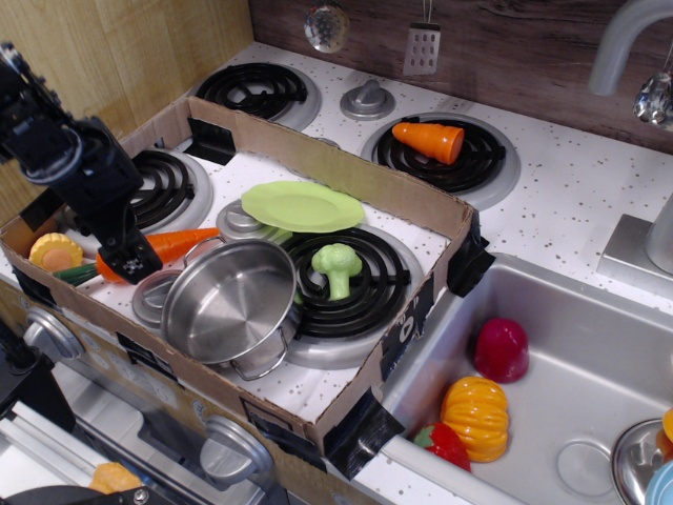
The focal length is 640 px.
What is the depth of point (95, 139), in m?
0.383
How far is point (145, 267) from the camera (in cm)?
45.3
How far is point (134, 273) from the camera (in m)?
0.450
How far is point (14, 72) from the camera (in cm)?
31.2
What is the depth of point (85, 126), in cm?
38.9
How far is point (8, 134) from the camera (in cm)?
34.6
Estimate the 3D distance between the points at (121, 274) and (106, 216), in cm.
4.3
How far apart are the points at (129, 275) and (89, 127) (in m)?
0.109
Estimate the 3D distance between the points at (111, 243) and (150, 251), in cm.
3.7
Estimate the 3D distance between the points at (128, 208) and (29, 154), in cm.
13.2
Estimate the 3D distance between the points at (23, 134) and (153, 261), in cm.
12.3
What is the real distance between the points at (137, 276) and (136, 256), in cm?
3.5
